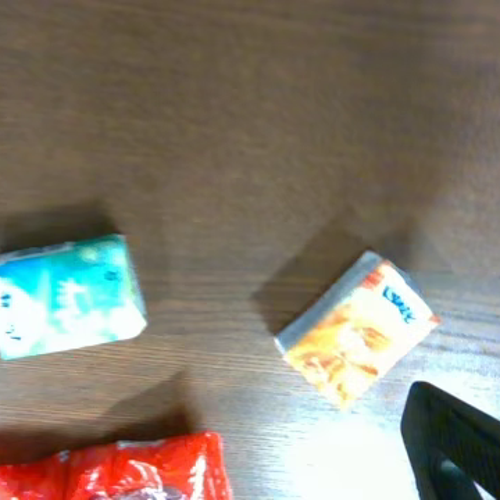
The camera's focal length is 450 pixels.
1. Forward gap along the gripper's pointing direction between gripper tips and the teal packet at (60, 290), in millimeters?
about 120 mm
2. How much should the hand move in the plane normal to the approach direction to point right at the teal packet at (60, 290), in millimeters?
left by 62 mm; down by 44 mm
